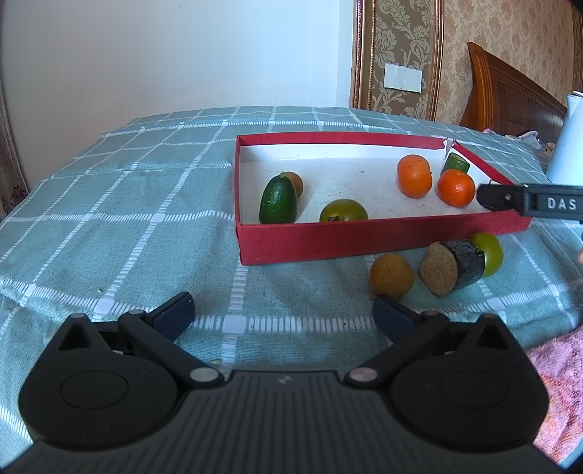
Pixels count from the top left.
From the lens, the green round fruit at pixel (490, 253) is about 15.4 centimeters away.
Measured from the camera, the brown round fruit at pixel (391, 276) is 14.9 centimeters away.
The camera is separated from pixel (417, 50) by 73.5 centimeters.
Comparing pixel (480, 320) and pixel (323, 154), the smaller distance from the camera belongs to pixel (480, 320).
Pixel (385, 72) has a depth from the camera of 76.2 centimeters.
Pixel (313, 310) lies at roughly 15.4 centimeters from the camera.
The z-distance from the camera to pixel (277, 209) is 20.2 centimeters.
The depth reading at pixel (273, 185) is 20.2 centimeters.
